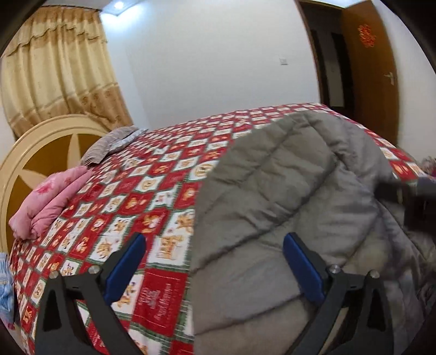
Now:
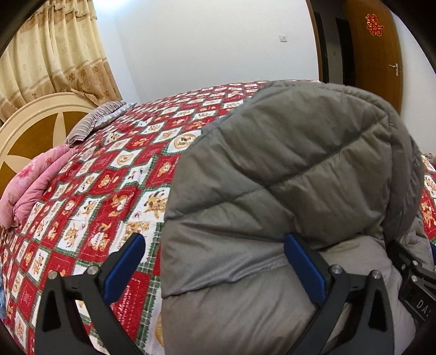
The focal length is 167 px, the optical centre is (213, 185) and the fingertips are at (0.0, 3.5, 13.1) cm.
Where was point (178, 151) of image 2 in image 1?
[199, 178]
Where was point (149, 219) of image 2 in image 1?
[182, 233]
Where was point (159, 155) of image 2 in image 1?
[182, 182]
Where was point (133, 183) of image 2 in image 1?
[162, 205]
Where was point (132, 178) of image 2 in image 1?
[161, 201]
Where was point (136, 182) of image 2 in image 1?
[165, 204]
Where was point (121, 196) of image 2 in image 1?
[153, 216]
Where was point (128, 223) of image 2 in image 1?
[163, 237]
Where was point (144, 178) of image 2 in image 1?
[171, 201]
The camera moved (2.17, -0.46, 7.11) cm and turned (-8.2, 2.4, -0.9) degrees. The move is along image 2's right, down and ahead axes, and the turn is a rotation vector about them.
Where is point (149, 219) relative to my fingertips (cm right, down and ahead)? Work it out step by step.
In image 1: (182, 233)
Lens distortion: too large to triangulate
Depth by eye ≈ 22.0 cm
Right of the camera ≈ -8.9 cm
Down from the camera ≈ 4.7 cm
Offset = (right, down, depth) − fingertips = (-8.9, 4.7, 22.0) − (0.0, 3.5, 13.1) = (-8.9, 1.2, 8.9) cm
Would the fingertips close on that exact spot? no
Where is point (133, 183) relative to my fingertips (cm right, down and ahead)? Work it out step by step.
In image 1: (162, 205)
Lens distortion: too large to triangulate
Depth by eye ≈ 29.6 cm
Right of the camera ≈ -15.4 cm
Down from the camera ≈ -0.5 cm
Offset = (right, down, depth) − fingertips = (-15.4, -0.5, 29.6) − (0.0, 3.5, 13.1) = (-15.4, -4.0, 16.5) cm
Would the fingertips close on that exact spot? no
